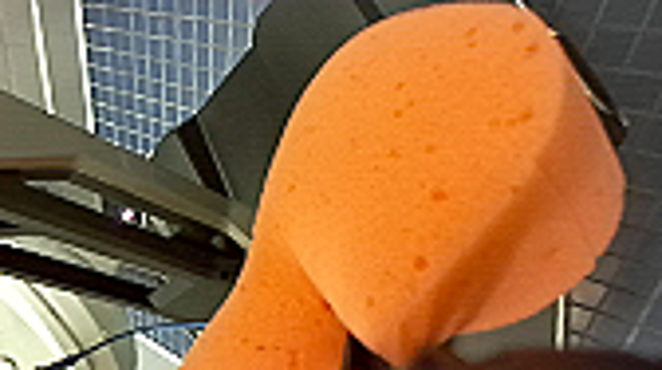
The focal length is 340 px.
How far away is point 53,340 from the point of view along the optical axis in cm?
54.2

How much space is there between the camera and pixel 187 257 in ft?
0.91

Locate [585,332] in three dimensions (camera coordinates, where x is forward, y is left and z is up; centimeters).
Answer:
(56.4, -43.5, -23.9)

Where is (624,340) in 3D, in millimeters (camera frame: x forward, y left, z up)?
(540, -480, -242)

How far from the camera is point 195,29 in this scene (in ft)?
2.62

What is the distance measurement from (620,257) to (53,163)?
2.305ft

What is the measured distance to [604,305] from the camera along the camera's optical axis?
539 millimetres

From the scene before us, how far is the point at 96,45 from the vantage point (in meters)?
0.97

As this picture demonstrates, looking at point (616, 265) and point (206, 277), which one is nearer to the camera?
point (206, 277)

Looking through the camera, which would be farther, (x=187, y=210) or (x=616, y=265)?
(x=616, y=265)

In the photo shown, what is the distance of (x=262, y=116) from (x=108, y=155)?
241 mm

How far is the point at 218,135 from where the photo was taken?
1.745 feet

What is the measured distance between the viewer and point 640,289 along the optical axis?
0.51 m

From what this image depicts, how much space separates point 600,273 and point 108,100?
1232 millimetres

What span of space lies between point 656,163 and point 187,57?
0.91 m

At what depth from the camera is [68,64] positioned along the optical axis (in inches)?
38.03

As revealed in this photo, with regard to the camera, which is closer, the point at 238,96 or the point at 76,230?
the point at 76,230
